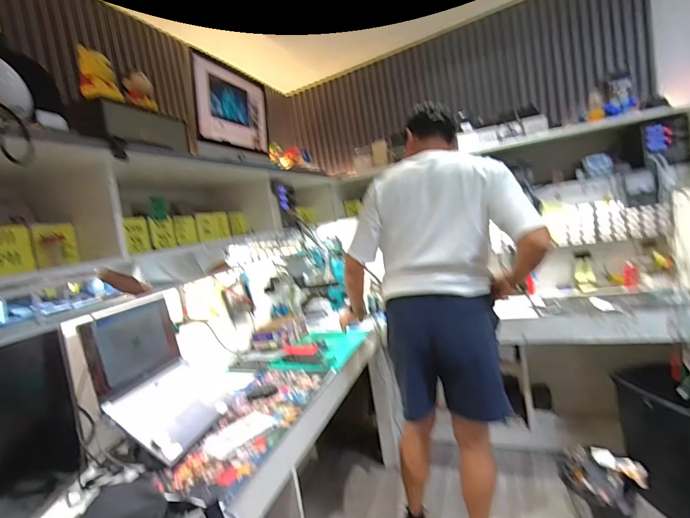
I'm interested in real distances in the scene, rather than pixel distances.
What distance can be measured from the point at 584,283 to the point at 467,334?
1059 millimetres

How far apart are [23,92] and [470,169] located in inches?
43.36

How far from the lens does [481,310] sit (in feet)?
4.13

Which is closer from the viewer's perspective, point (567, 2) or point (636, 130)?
point (636, 130)

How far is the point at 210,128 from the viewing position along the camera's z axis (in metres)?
1.34

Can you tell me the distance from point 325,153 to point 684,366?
6.179 feet

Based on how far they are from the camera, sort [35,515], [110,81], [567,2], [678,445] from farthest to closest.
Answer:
[567,2] > [678,445] > [110,81] > [35,515]

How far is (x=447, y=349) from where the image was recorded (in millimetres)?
1287

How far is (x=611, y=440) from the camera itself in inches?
71.48

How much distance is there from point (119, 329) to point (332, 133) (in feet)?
5.66

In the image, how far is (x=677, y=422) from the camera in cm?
152.8

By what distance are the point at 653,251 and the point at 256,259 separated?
70.74 inches

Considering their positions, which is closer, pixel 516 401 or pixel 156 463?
pixel 156 463

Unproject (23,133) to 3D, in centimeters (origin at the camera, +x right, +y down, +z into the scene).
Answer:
(-48.5, -18.9, 53.8)

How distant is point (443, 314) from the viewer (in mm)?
1273

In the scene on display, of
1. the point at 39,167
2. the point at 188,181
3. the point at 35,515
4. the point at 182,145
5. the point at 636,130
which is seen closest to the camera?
the point at 35,515

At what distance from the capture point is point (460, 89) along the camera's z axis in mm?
2155

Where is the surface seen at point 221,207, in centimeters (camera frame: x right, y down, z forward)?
(-50.7, -20.9, 153.6)

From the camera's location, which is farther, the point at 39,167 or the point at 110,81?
the point at 110,81

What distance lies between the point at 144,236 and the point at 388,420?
1.47 metres

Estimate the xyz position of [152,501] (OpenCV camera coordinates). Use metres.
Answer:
(-0.374, 0.468, 0.717)

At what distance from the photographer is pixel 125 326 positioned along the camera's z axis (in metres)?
1.02

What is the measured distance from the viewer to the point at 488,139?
1.85 meters
